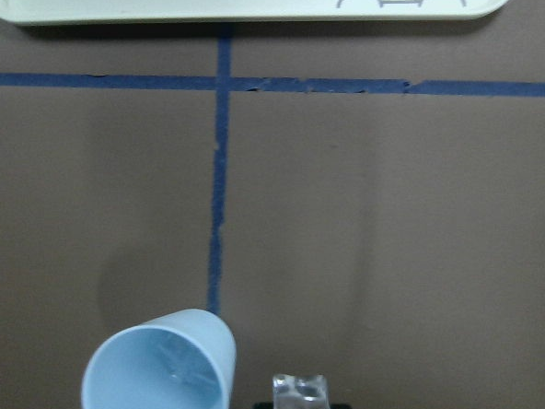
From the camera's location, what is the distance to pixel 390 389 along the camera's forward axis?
0.949 feet

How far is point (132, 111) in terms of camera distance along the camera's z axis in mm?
307

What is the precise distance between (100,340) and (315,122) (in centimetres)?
22.0

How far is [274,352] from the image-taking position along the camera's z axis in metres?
0.296

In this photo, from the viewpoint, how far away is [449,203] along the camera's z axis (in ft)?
0.941

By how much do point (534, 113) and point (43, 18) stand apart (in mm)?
347

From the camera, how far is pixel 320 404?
150 millimetres

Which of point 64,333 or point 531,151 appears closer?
point 531,151

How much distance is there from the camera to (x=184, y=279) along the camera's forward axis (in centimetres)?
30.3

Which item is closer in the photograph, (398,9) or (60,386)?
(398,9)

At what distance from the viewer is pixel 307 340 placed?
0.294 metres

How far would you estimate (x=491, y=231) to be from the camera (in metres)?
0.285

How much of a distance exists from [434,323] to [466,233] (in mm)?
64

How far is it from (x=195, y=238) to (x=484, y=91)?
0.723 ft

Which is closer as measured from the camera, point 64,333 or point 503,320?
point 503,320

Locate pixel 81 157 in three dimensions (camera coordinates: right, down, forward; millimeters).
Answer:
(-140, -34, 310)

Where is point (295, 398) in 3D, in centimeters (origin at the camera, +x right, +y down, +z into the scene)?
(0.8, 7.0, 15.4)

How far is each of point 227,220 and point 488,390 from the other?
20.7 cm

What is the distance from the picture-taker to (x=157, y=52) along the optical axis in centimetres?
30.5

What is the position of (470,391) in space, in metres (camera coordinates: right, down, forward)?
(0.131, 0.124, 0.285)

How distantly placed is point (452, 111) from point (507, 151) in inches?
1.75
